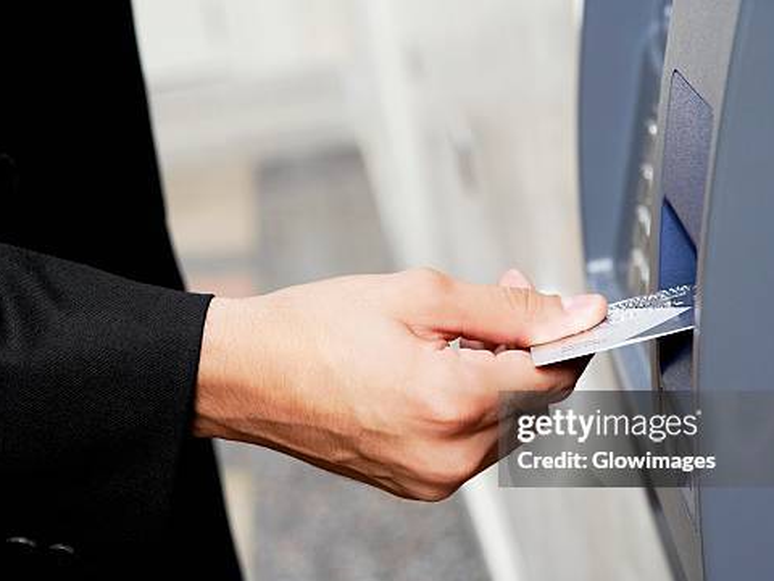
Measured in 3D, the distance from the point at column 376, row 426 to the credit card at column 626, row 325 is 127 millimetres.
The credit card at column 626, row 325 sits 804 millimetres from the camera.
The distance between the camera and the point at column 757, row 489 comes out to 755 millimetres.
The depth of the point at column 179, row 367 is 869 millimetres.
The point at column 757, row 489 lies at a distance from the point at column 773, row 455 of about 14 millimetres.
